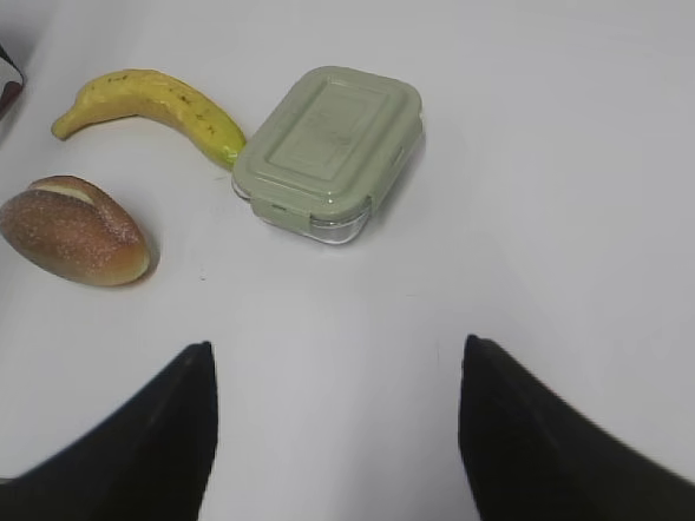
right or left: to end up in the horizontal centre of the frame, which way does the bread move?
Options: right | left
right

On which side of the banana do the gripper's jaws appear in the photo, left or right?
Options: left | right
right

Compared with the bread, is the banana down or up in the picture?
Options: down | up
up

